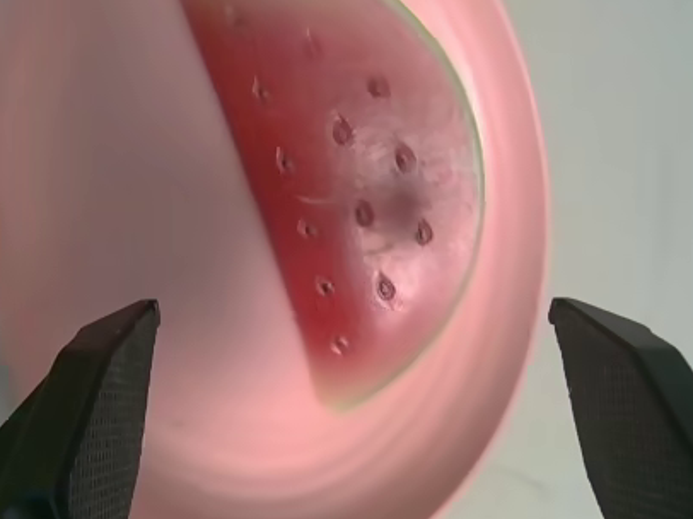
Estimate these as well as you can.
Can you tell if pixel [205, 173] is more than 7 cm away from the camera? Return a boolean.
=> True
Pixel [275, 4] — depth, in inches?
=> 7 in.
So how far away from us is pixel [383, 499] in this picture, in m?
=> 0.19 m.
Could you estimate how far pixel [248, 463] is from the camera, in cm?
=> 17 cm.
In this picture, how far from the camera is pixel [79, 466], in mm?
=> 81 mm.
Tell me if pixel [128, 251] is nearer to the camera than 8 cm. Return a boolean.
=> False
